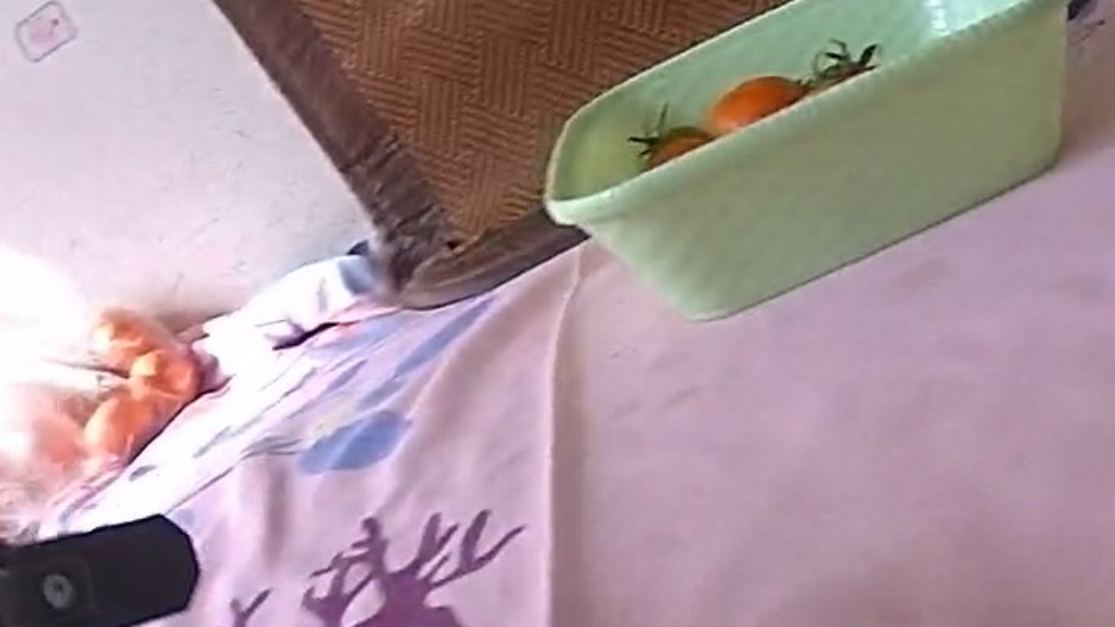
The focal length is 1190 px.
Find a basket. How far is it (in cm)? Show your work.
Position in the image: (953, 113)
Edges: (594, 237), (1063, 20)
Span in pixels = sqrt((1063 - 594)^2 + (237 - 20)^2) = 517 px
True span ≈ 14.4 cm
Distance from the camera = focal length * true span / span in pixels = 1190 * 14.4 / 517 = 33.1 cm
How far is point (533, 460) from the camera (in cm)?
32.6
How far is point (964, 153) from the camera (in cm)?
32.0
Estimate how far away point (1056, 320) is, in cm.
26.1
